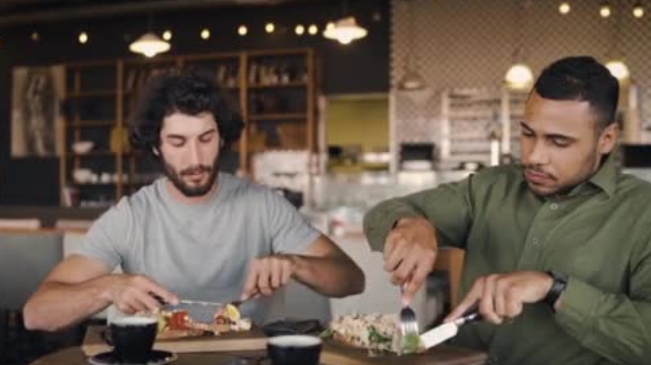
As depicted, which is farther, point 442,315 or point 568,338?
point 442,315

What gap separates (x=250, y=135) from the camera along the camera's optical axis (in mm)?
11050

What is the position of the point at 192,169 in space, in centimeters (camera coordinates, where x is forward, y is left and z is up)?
(251, 39, 4)

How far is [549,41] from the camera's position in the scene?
10.2m

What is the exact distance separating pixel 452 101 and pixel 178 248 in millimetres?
8259

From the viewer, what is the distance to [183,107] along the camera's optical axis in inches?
102

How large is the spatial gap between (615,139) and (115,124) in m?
10.3

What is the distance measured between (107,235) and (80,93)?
9913 millimetres

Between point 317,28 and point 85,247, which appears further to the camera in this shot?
point 317,28

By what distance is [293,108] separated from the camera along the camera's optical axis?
11.0 metres

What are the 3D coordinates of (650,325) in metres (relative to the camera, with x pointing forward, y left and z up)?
(1.69, -0.63, -0.28)

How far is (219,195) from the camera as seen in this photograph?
2646 mm

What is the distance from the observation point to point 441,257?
16.5ft

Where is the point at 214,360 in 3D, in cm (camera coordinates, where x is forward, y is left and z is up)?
(177, 23, -37)

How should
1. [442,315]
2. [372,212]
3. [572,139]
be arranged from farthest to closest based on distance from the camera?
[442,315] → [372,212] → [572,139]

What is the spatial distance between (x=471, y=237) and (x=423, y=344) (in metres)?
0.60

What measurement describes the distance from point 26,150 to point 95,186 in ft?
4.49

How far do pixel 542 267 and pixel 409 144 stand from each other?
27.2 ft

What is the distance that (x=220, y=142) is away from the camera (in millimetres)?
2689

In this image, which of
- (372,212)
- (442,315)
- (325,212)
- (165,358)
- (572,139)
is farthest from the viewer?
(325,212)

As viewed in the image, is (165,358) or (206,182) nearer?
(165,358)

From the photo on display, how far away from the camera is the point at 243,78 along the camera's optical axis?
1097cm

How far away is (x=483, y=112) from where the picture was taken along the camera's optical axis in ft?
34.0
